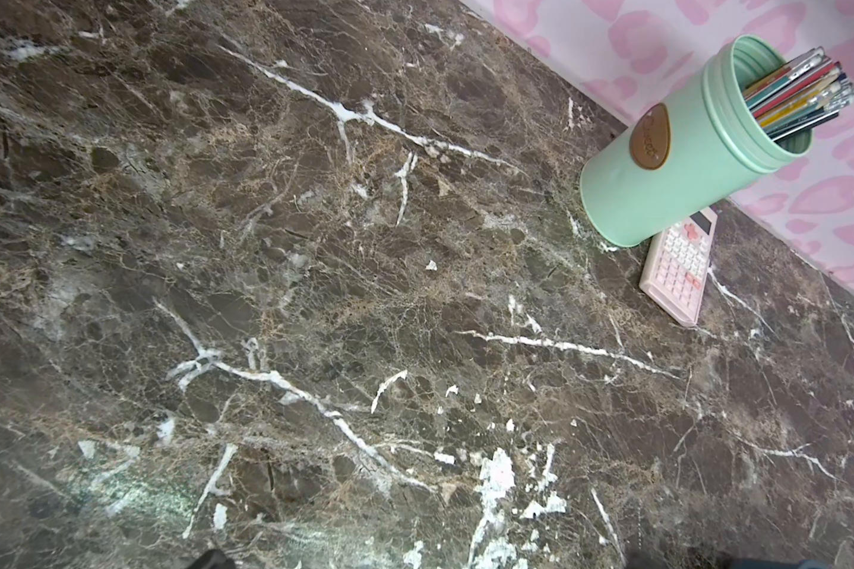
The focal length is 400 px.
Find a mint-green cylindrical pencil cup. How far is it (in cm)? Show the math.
Pixel: (670, 169)
Edges: (663, 101), (722, 197)
Apparent size = √((722 - 663)² + (197 - 101)²) = 113 px
True size ≈ 9.5 cm
Distance from the camera = focal length × true size / apparent size = 400 × 9.5 / 113 = 33.6 cm
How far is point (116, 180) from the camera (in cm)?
26.5
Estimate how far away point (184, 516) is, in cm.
24.3
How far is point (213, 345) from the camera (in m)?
0.27
